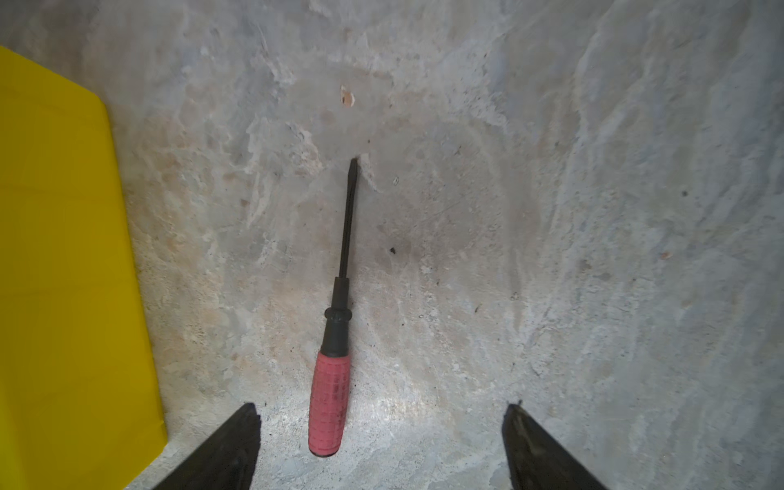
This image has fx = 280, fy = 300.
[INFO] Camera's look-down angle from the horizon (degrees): 87
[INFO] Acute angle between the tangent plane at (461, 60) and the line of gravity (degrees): 90
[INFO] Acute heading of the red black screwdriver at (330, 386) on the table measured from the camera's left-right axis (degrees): 81
